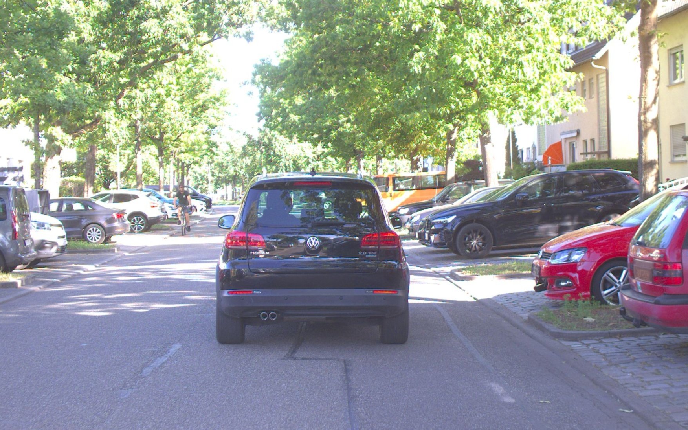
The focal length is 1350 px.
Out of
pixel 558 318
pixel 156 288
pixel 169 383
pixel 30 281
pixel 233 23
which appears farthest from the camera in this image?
pixel 233 23

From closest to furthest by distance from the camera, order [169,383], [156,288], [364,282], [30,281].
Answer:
[169,383]
[364,282]
[156,288]
[30,281]

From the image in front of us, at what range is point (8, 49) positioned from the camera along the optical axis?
26182 millimetres

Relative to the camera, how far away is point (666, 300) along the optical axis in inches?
440

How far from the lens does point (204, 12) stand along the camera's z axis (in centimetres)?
4194

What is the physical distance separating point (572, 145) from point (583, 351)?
55612 mm

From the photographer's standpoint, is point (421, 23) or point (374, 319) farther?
point (421, 23)

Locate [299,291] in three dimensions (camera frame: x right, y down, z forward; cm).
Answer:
(-39, 67, 1181)

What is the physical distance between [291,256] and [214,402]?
89.6 inches

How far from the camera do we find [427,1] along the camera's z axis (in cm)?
3789

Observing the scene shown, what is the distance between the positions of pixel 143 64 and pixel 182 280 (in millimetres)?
26583

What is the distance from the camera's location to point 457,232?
26979 millimetres

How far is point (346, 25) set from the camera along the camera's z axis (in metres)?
47.2

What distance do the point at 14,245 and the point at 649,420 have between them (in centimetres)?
1818

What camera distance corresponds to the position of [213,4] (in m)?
43.6

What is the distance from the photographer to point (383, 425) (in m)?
9.00

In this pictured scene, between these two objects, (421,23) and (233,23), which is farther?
(233,23)

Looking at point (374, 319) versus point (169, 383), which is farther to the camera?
point (374, 319)

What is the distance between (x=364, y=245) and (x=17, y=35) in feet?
48.9

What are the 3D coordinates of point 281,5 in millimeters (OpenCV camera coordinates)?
(-2333, -7761, 50160)

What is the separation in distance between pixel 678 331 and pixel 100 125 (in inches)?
1403

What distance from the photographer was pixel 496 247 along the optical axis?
27.4 m

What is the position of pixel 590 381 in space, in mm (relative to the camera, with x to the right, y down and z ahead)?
(2075, 1391, 11328)
